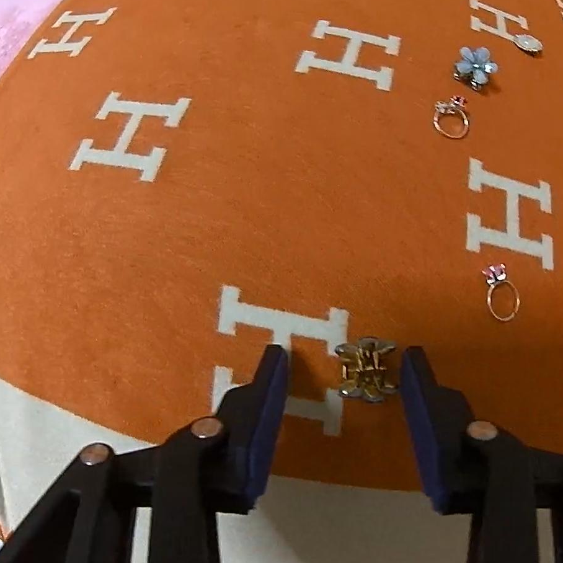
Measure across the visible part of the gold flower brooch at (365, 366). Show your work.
Physical span ≈ 2.2 cm
Opposite edges: (365, 337), (365, 400)
Span in pixels = 400 - 337 = 63 px
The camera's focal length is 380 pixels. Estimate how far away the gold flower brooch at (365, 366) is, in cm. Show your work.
Distance from the camera = focal length · physical span / span in pixels = 380 · 2.2 / 63 = 13.3 cm
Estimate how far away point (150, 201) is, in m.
0.135
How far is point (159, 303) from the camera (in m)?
0.126
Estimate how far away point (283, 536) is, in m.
0.108
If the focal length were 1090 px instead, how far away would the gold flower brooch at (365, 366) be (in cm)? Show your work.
Distance from the camera = focal length · physical span / span in pixels = 1090 · 2.2 / 63 = 38.1 cm
